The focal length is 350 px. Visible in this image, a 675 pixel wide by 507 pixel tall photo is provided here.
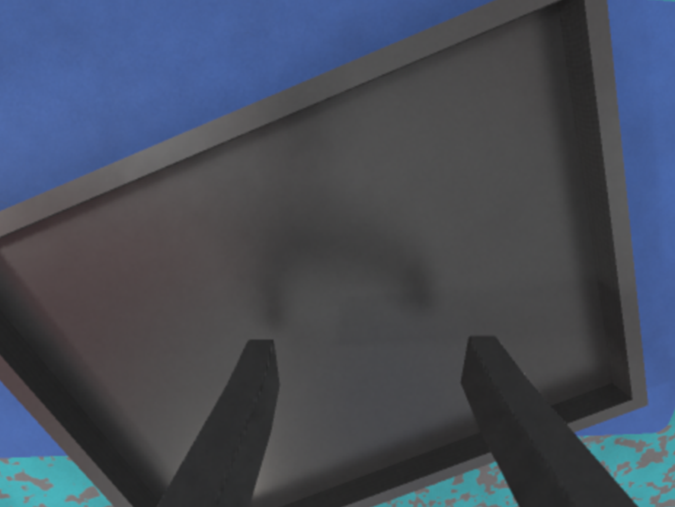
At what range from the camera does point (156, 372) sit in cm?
15.8

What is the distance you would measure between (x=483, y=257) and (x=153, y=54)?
150mm

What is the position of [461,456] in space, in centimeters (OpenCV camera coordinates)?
(6.3, 10.3, 18.2)

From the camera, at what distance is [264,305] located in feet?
0.50

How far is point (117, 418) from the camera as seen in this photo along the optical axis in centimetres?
16.5

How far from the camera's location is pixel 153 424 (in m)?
0.17

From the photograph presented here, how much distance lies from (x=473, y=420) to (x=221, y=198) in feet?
0.55

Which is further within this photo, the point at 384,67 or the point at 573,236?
the point at 573,236

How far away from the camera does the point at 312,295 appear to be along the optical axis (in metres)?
0.15

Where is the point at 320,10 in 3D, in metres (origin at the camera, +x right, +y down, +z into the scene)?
(-0.006, -0.084, 0.120)

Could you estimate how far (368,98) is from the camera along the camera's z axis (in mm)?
128

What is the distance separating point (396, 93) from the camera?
0.422ft

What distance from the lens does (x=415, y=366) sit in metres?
0.17

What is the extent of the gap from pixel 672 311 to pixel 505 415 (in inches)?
5.60

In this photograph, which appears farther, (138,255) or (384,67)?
(138,255)

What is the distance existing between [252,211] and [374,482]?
6.07 inches
